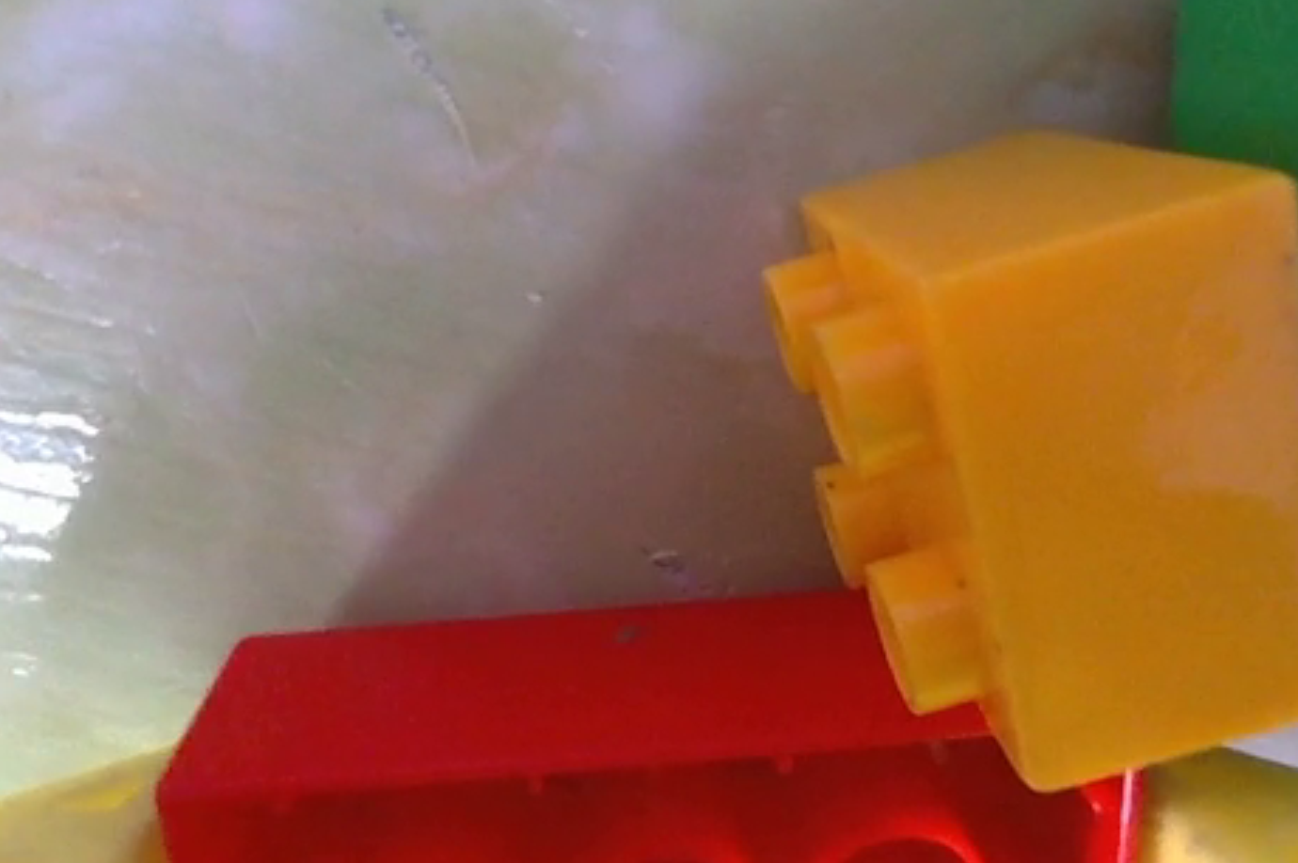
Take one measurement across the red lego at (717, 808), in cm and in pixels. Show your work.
Physical size ~ 6.6 cm
Endpoints: (159, 808), (1132, 808)
Size in the image = 1132 - 159 = 973 px
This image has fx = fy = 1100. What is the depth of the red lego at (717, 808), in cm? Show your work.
Depth = focal length * physical size / size in the image = 1100 * 6.6 / 973 = 7.5 cm
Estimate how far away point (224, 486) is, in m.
0.087
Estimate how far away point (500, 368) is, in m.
0.086
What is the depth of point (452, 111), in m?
0.080
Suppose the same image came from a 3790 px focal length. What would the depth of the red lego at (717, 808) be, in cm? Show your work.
Depth = focal length * physical size / size in the image = 3790 * 6.6 / 973 = 25.7 cm
